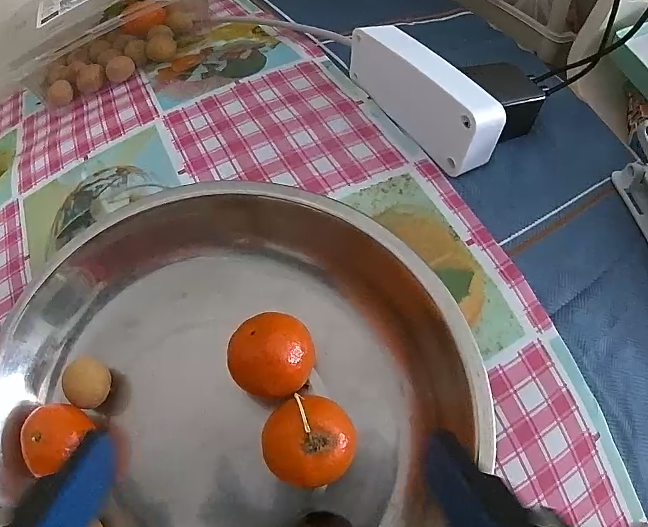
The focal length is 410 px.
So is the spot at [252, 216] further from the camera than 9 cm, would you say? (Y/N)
Y
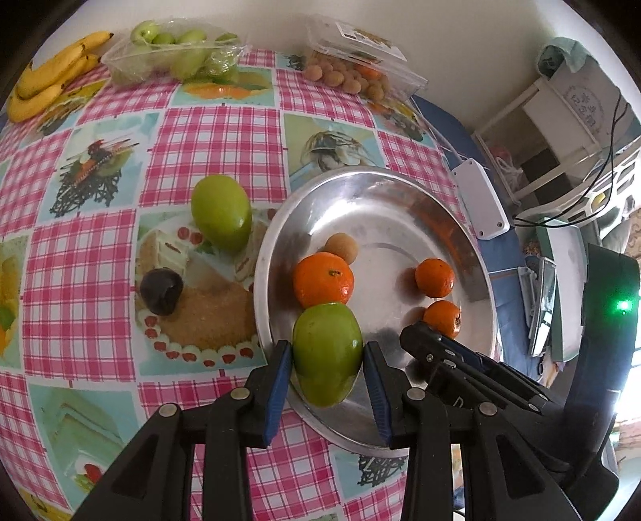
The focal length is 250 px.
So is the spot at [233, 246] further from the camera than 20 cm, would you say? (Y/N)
N
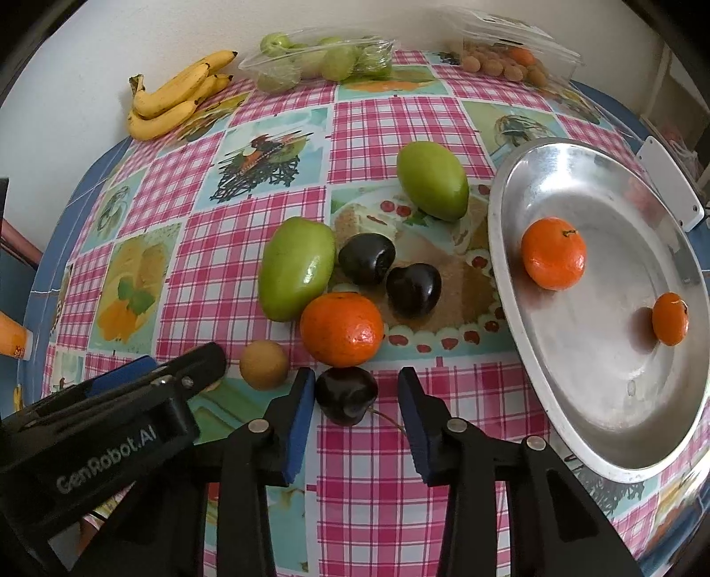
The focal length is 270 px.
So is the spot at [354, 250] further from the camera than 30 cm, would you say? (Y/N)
N
